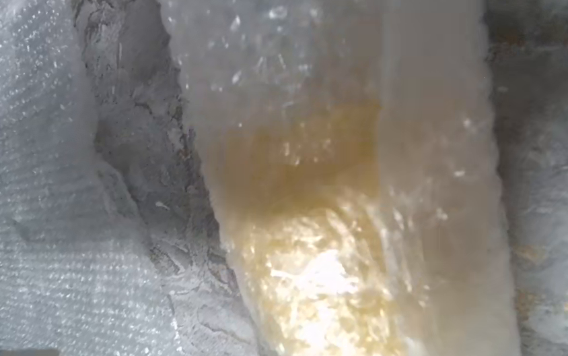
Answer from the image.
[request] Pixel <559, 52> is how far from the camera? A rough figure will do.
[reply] 0.15 metres
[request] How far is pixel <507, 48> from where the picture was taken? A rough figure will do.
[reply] 0.16 metres
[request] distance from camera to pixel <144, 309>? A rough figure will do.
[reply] 0.34 metres
